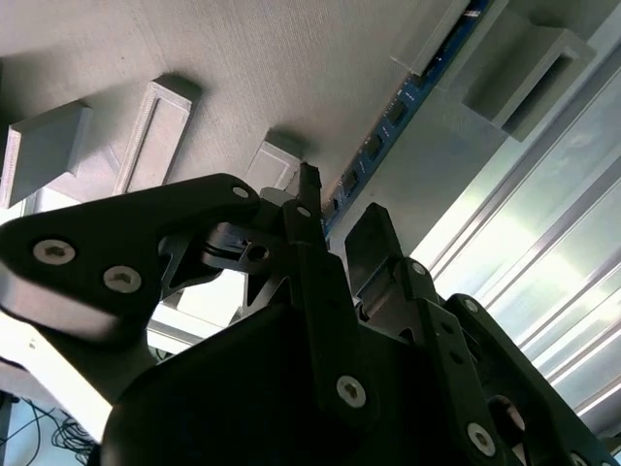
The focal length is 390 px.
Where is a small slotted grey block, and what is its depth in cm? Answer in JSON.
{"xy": [171, 97], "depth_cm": 14.4}
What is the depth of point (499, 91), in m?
0.139
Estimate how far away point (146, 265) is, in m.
0.074
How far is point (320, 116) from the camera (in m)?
0.158
